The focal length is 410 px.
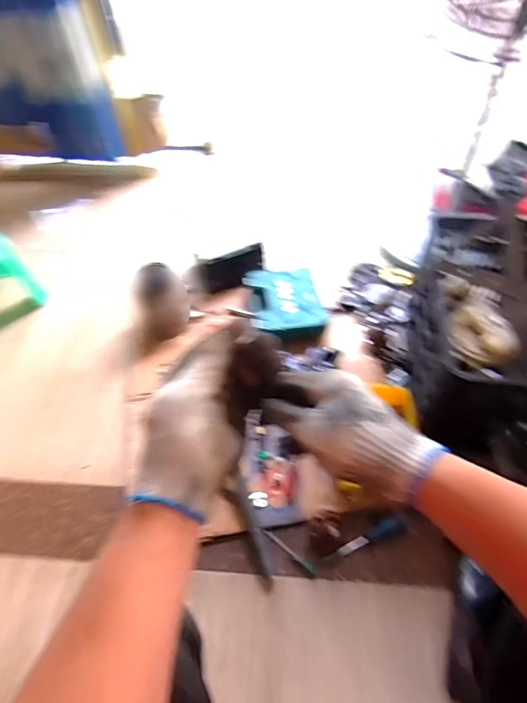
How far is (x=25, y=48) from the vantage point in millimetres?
1340

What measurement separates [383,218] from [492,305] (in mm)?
833

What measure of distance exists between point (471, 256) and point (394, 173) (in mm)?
705

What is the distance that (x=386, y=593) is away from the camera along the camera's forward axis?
74.6cm

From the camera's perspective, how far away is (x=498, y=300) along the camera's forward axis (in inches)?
41.04

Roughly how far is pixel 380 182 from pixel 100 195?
4.627ft

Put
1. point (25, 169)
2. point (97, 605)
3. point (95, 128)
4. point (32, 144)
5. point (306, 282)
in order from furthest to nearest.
point (25, 169)
point (32, 144)
point (95, 128)
point (306, 282)
point (97, 605)

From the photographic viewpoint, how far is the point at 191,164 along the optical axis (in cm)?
190.8

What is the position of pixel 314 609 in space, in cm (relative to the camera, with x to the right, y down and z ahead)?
(9.3, 47.0, 74.1)

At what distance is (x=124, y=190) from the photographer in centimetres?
203.7

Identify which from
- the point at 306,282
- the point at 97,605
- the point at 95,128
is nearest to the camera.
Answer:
the point at 97,605

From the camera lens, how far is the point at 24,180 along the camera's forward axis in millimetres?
2168

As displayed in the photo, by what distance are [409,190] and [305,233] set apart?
544 mm

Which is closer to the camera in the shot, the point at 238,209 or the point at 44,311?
the point at 44,311

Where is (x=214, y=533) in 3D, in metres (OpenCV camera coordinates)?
(-0.093, 0.348, 0.778)

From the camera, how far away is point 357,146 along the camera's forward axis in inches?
64.47

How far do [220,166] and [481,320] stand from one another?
4.911 feet

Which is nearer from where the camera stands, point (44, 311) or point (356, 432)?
point (356, 432)

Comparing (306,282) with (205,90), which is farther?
(205,90)

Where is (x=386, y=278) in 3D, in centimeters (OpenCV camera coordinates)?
(37.9, -22.5, 125.4)

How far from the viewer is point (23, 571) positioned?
2.710ft

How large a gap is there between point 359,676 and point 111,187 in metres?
2.17

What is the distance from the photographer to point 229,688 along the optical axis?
0.66 meters
